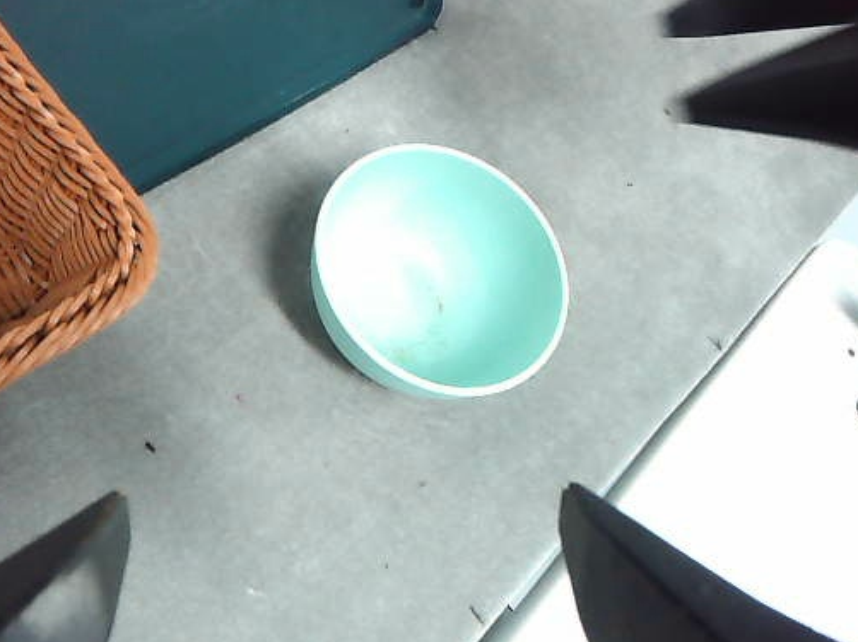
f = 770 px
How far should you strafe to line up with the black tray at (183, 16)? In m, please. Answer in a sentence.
The lateral move that lines the hand up with the black tray at (183, 16) is 0.086 m to the left.
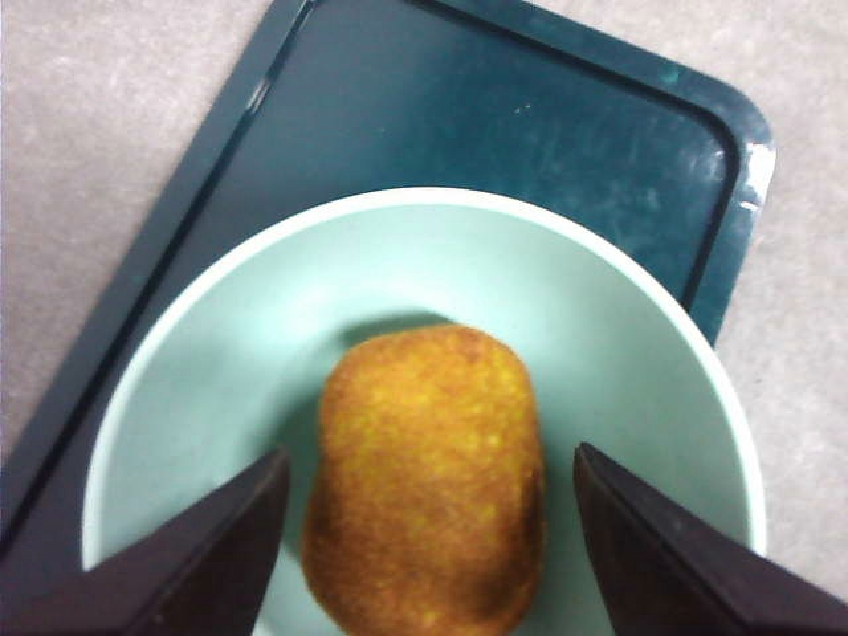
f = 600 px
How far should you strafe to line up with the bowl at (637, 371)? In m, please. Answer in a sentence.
The lateral move that lines the hand up with the bowl is 0.043 m to the right.
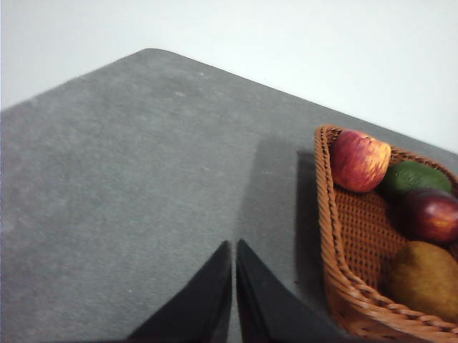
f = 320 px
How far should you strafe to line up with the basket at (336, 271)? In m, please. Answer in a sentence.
The lateral move that lines the hand up with the basket at (336, 271) is 0.065 m to the right.
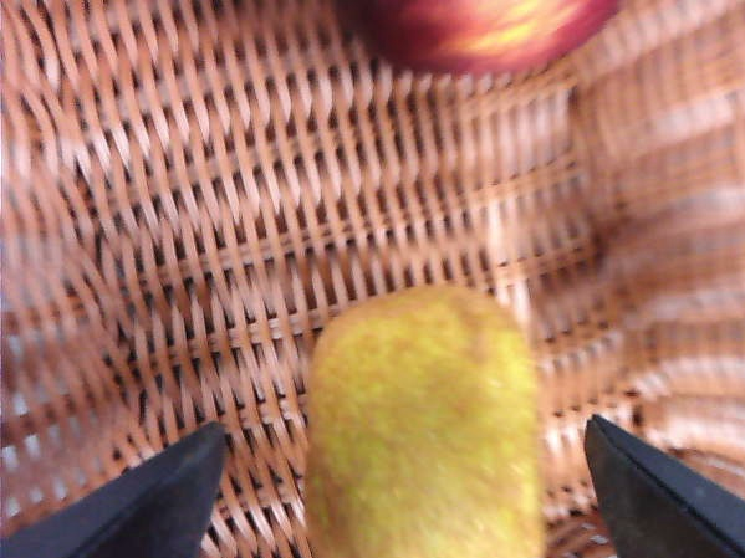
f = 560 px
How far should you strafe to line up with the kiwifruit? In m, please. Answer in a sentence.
The lateral move that lines the hand up with the kiwifruit is 0.002 m to the right.
